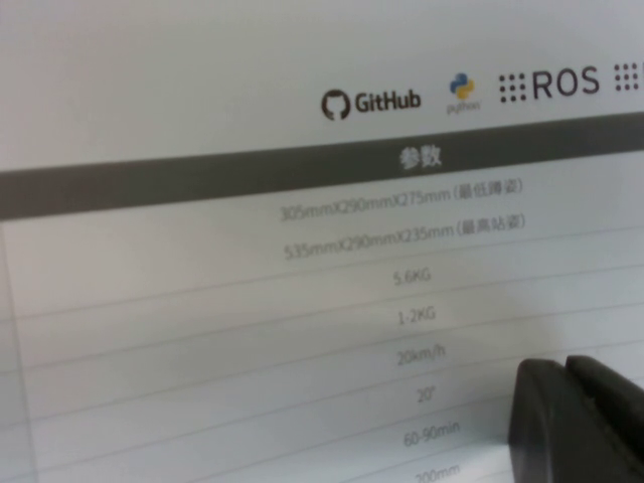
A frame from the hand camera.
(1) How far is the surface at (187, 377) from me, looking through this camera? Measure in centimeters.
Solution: 12.1
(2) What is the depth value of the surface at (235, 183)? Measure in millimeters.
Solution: 125
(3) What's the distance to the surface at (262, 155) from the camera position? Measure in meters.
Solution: 0.126
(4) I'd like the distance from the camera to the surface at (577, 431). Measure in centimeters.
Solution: 8.4
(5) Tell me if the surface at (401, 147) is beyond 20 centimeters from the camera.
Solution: No
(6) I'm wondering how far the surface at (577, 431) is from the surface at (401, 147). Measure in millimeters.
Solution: 70
